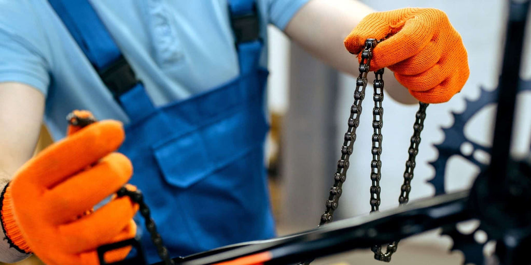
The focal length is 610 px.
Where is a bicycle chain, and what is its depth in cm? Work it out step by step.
Location: (405, 174)
Endpoints: (380, 260), (420, 103)
Apparent span = √((420 − 380)² + (260 − 103)²) = 162 px
True span ≈ 18.2 cm
Distance from the camera = focal length × true span ÷ apparent span = 610 × 18.2 ÷ 162 = 68.5 cm
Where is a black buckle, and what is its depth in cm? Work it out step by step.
Location: (119, 76)
Endpoints: (119, 96), (120, 56)
Apparent span = √((120 − 119)² + (96 − 56)²) = 40 px
True span ≈ 5.3 cm
Distance from the camera = focal length × true span ÷ apparent span = 610 × 5.3 ÷ 40 = 80.8 cm
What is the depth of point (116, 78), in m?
0.79
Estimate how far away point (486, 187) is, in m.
0.49
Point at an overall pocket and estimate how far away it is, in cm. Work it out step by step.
Location: (220, 179)
Endpoints: (216, 120), (225, 244)
Apparent span = √((225 − 216)² + (244 − 120)²) = 124 px
True span ≈ 18.7 cm
Distance from the camera = focal length × true span ÷ apparent span = 610 × 18.7 ÷ 124 = 92.0 cm
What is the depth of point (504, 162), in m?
0.46
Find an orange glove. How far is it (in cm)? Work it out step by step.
Location: (416, 50)
Endpoints: (361, 20), (467, 78)
Apparent span = √((467 − 361)² + (78 − 20)²) = 121 px
True span ≈ 13.1 cm
Distance from the camera = focal length × true span ÷ apparent span = 610 × 13.1 ÷ 121 = 66.0 cm
